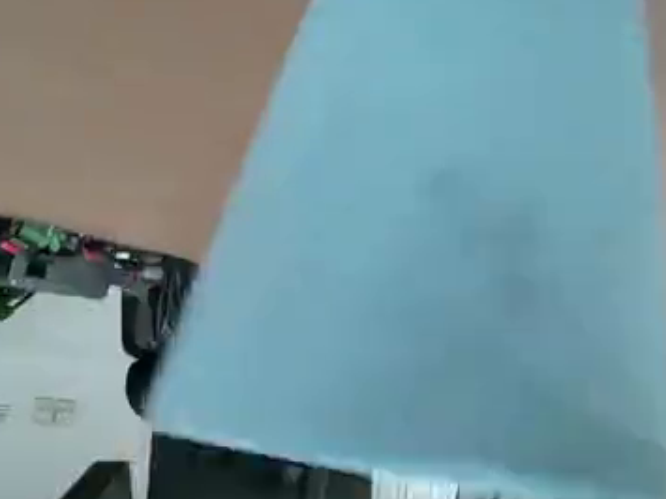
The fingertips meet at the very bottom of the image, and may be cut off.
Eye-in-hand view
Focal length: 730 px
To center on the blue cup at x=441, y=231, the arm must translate right.
